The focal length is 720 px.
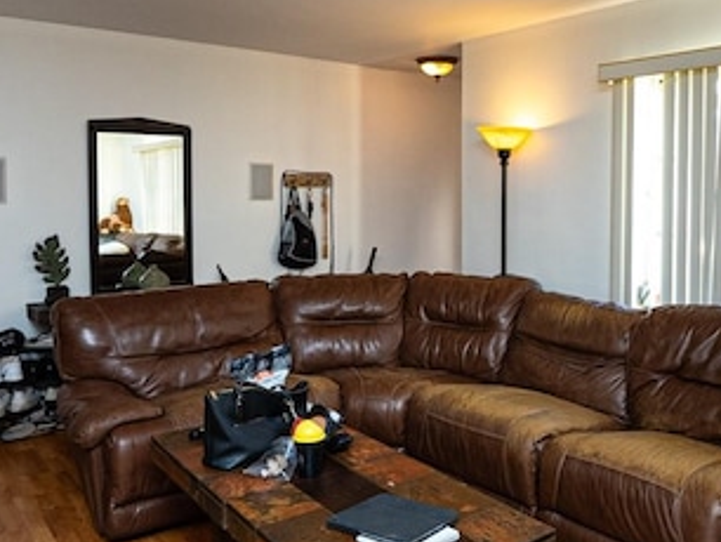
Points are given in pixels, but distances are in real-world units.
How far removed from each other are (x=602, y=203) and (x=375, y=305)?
57.1 inches

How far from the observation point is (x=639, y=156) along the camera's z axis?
12.0 feet

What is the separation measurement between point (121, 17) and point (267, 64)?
122cm

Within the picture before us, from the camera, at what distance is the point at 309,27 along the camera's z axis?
4.39 m

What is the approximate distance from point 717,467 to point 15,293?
4.06 meters

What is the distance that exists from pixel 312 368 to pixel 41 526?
1446 mm

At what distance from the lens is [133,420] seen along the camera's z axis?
311 cm

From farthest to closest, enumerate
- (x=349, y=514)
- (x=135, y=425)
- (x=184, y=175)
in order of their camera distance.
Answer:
1. (x=184, y=175)
2. (x=135, y=425)
3. (x=349, y=514)

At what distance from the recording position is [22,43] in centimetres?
454

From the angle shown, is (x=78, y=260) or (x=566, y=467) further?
(x=78, y=260)

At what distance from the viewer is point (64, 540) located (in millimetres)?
3178

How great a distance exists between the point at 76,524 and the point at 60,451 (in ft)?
3.50

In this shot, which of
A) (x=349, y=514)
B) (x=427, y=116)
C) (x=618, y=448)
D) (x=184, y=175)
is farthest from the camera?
(x=427, y=116)

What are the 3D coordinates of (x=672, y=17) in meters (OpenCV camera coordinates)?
(1.58, -1.28, 3.41)

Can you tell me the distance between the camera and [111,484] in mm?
3050

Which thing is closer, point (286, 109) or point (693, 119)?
point (693, 119)

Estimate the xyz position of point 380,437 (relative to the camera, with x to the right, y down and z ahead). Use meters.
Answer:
(0.12, 0.81, 3.64)

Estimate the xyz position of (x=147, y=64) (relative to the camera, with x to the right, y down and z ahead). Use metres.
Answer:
(-1.37, -1.37, 4.89)

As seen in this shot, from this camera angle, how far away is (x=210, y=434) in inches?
99.8

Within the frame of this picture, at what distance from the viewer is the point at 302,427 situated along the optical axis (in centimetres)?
248

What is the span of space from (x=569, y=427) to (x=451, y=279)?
1.51 meters

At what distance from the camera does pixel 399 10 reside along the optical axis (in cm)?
390

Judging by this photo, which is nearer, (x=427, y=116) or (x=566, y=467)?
(x=566, y=467)
